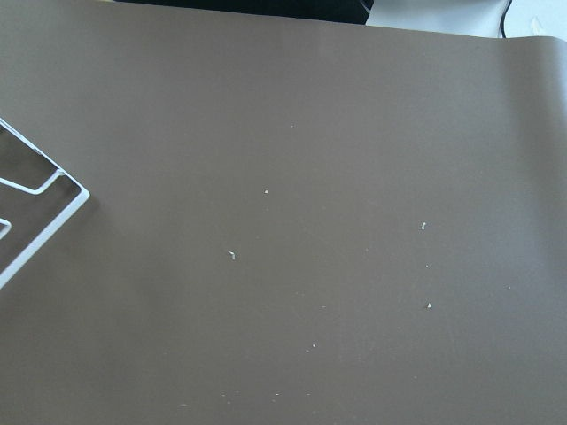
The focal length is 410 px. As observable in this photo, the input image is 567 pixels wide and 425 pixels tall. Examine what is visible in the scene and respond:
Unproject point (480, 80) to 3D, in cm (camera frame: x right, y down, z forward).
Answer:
(19.9, -13.7, 41.7)

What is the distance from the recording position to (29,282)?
325mm

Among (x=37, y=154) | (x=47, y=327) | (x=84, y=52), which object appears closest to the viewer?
(x=47, y=327)

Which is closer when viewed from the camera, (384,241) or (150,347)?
(150,347)

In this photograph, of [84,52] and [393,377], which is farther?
[84,52]

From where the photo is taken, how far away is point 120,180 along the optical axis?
0.350 metres

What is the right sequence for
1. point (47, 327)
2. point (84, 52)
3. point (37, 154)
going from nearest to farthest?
1. point (47, 327)
2. point (37, 154)
3. point (84, 52)

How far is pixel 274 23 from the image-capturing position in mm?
400

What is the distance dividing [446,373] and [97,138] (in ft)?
1.187

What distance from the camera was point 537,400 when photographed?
14.12 inches

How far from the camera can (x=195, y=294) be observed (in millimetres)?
339

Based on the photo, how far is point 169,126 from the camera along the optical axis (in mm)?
366

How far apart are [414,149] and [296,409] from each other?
0.255 metres

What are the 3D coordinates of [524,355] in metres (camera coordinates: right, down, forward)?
(0.214, 0.125, 0.365)

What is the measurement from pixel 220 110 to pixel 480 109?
25.7 centimetres

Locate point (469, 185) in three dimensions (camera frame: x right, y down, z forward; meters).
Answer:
(0.177, -0.028, 0.392)

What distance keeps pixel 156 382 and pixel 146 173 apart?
171mm

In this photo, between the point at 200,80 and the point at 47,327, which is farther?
the point at 200,80

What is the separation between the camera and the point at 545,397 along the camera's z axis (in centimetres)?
36.0

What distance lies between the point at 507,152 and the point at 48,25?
1.467ft

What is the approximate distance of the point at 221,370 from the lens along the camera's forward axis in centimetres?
33.0

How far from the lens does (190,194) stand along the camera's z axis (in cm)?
35.6

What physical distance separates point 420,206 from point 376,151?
6.5 centimetres
